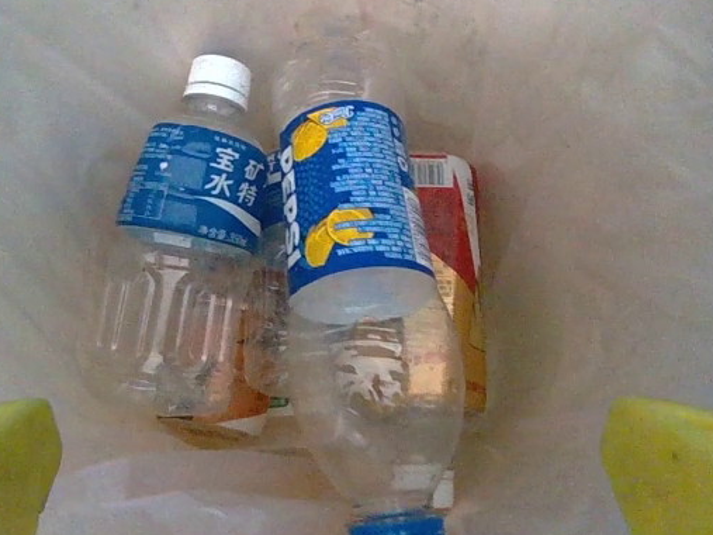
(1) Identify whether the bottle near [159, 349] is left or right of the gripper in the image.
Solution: left
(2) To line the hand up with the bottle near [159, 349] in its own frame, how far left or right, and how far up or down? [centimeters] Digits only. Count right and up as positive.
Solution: -6.8, -7.6
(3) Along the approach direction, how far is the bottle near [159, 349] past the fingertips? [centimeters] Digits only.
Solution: 11.2
